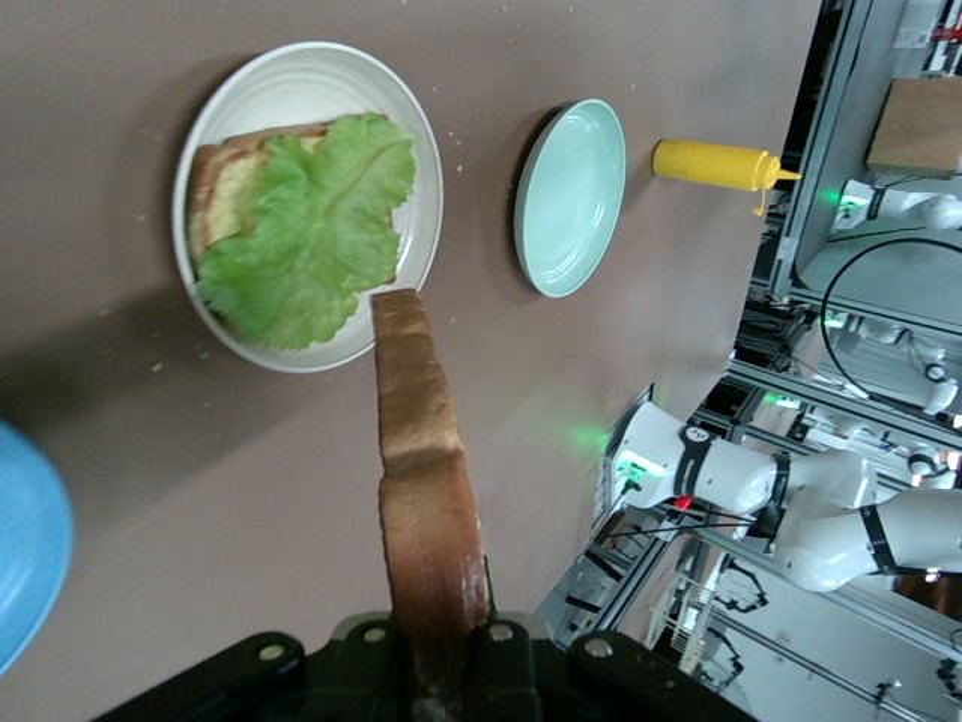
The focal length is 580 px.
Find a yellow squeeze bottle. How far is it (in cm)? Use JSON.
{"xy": [714, 161], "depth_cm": 74.2}
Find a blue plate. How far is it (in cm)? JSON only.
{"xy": [23, 542], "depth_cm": 29.6}
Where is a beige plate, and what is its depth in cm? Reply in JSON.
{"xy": [248, 91], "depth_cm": 31.1}
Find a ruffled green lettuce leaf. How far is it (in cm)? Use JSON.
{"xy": [308, 226], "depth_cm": 33.5}
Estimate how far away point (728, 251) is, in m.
1.29
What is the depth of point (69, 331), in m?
0.29
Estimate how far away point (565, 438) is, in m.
0.87
